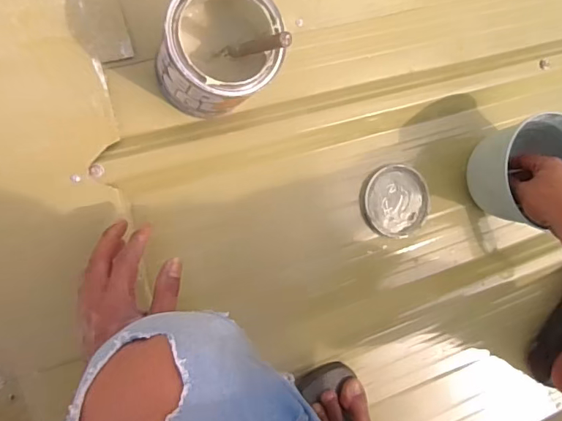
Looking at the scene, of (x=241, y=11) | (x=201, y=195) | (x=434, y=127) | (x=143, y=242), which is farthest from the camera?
(x=434, y=127)

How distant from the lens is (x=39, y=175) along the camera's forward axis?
50.9cm

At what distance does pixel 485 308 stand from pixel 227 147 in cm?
42.3

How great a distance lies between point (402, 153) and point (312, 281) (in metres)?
0.21

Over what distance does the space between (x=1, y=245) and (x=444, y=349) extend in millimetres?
559

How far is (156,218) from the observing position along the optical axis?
0.54m

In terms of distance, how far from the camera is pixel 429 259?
0.64 meters

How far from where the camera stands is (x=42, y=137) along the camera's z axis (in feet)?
1.66

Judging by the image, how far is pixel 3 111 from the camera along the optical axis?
19.29 inches

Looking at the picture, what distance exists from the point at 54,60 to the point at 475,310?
1.987 ft

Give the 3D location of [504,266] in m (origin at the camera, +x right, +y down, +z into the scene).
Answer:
(0.320, 0.080, 0.671)

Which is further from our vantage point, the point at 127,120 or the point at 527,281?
the point at 527,281

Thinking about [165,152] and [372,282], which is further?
[372,282]

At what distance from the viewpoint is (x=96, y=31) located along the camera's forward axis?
20.18 inches

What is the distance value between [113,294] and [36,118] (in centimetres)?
21.7

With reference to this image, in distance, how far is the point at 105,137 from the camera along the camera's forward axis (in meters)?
0.52

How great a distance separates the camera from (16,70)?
1.625ft

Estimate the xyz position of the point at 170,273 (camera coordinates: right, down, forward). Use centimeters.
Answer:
(-10.1, 5.8, 44.7)

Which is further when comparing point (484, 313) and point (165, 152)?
point (484, 313)

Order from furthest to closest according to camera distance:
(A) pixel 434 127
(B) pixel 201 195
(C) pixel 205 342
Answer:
1. (A) pixel 434 127
2. (B) pixel 201 195
3. (C) pixel 205 342

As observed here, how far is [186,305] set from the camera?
1.858ft

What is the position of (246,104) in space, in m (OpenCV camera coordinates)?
(-0.040, -0.125, 0.568)

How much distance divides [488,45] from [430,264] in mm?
319
